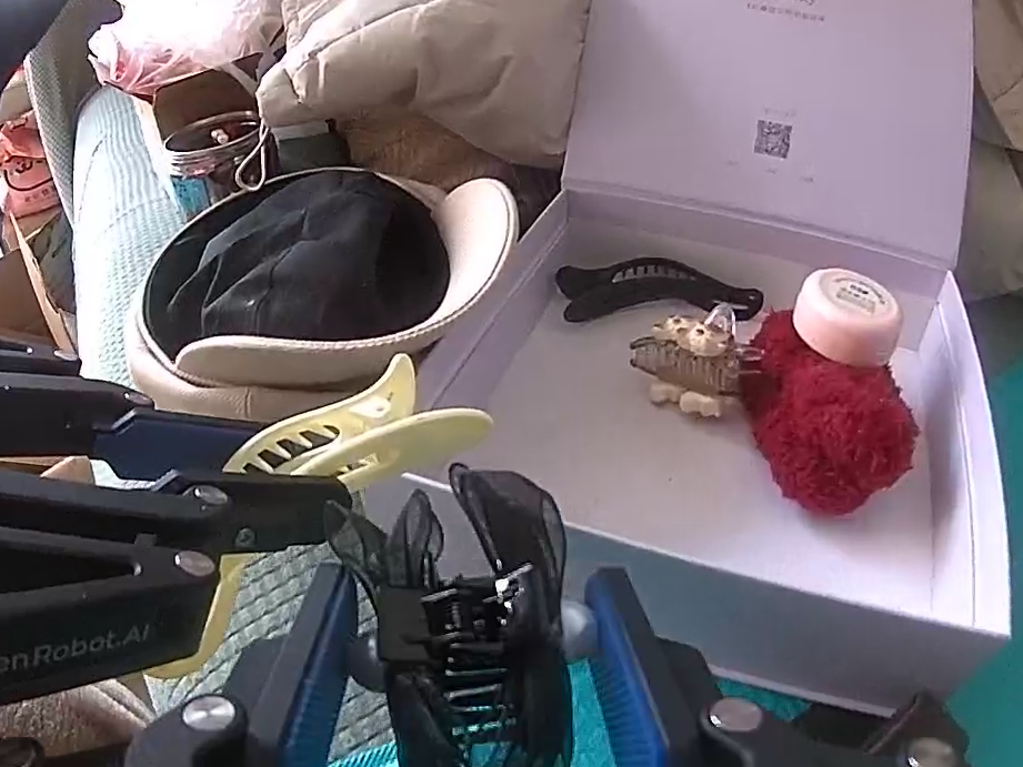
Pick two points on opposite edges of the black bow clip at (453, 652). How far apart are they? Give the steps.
Actual size: about 3.0 cm
Opposite edges: (383, 673), (564, 621)
Size in the image = sqrt((564 - 383)^2 + (673 - 621)^2) = 188 px
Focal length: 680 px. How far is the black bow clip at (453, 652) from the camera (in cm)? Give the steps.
Distance from the camera = focal length * actual size / size in the image = 680 * 3.0 / 188 = 10.9 cm
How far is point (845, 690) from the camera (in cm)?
19.2
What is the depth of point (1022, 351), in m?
0.320
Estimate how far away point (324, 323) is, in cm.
29.4
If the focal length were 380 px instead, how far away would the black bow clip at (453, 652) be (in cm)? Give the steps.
Distance from the camera = focal length * actual size / size in the image = 380 * 3.0 / 188 = 6.1 cm
